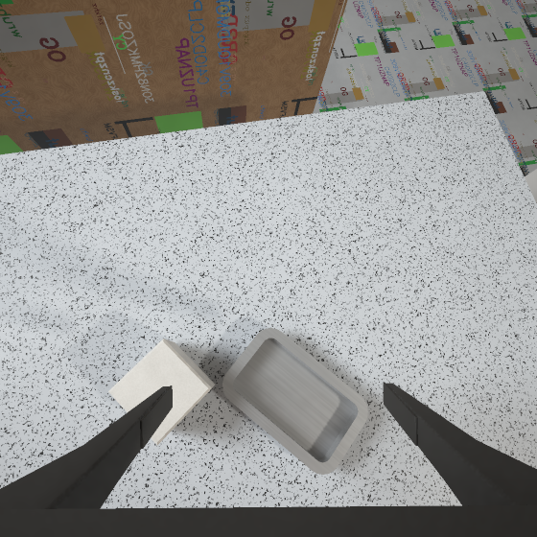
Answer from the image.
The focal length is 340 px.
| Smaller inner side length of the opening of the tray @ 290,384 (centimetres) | 3.8 |
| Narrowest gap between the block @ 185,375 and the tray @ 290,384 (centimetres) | 0.5 |
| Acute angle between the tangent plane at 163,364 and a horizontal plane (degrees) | 0 |
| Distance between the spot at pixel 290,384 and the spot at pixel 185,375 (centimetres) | 6.8 |
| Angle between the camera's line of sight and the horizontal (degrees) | 73 |
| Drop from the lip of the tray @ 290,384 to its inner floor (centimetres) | 0.9 |
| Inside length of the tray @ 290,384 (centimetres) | 7.1 |
